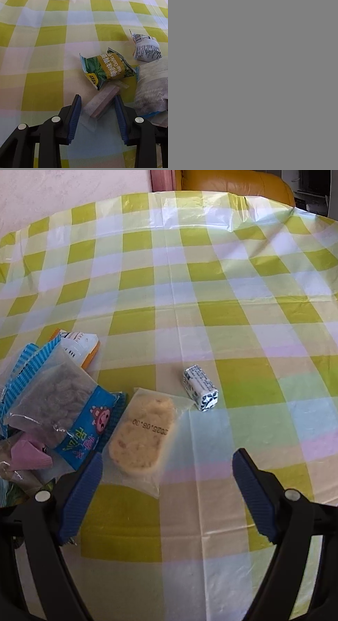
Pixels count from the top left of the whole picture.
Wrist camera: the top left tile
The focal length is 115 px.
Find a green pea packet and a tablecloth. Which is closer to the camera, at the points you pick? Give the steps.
Green pea packet: pixel (107, 69), depth ~ 13.4 cm
Tablecloth: pixel (41, 38), depth ~ 18.5 cm
Depths: 13.4 < 18.5
Closer to the camera: green pea packet
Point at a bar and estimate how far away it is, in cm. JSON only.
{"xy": [104, 101], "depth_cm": 12.3}
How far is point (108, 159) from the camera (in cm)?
9.1
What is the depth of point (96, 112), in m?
0.117
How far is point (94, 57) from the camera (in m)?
0.143
